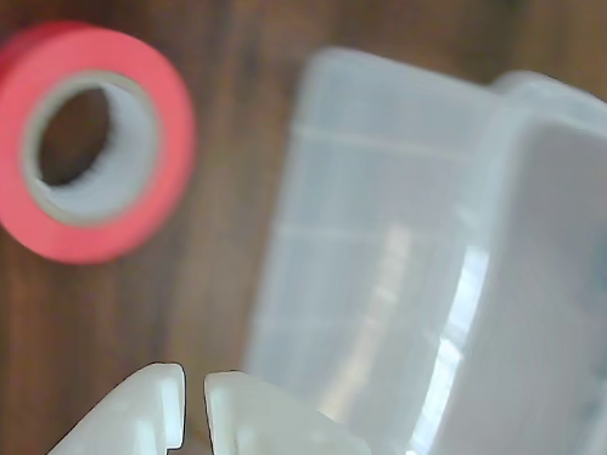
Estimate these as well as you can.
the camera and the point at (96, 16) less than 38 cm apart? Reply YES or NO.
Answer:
YES
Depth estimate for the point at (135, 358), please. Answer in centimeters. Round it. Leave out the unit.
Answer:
20
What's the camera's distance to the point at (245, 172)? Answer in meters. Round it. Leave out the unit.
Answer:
0.21
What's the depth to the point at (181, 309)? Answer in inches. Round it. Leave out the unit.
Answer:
8
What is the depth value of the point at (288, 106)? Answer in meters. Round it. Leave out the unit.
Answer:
0.21
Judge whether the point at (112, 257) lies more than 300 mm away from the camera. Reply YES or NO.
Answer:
NO
